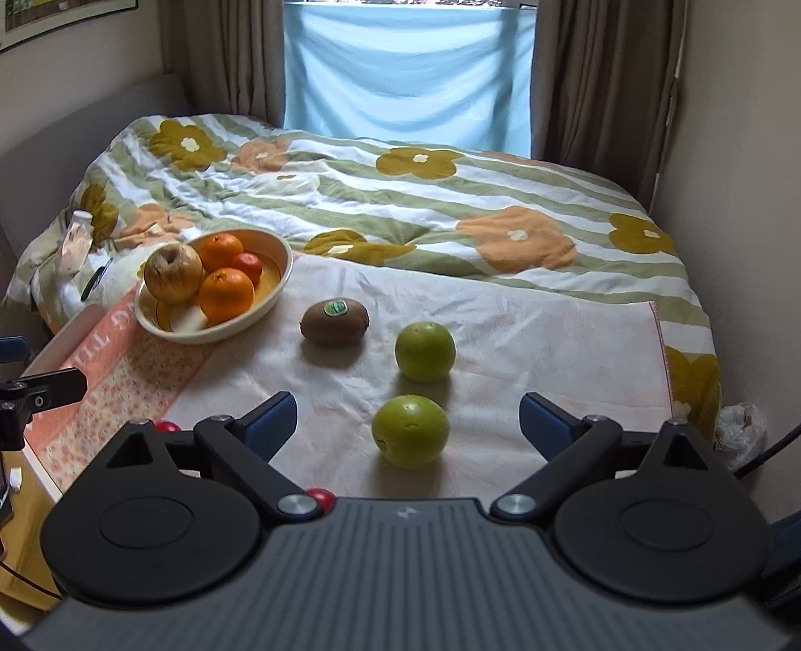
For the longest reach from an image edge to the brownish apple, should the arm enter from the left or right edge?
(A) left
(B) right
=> B
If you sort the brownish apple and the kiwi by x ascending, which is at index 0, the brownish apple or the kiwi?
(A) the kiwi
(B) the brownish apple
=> B
